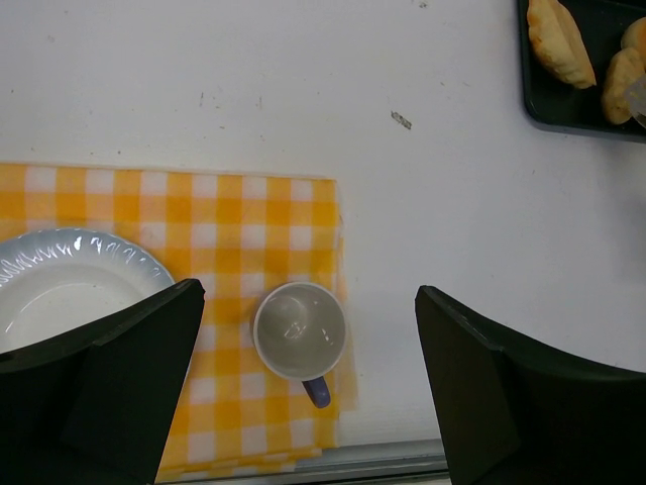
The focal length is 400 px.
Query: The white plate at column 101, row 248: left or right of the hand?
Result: left
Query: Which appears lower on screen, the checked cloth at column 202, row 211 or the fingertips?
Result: The fingertips
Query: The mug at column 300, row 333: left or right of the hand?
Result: left
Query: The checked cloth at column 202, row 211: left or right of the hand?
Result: left
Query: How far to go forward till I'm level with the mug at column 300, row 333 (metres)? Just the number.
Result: 0.101
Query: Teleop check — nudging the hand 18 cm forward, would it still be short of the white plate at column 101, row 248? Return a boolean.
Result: False
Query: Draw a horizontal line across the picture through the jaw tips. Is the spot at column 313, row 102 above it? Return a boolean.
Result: True
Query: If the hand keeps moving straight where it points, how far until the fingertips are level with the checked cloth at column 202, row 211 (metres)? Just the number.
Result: 0.197
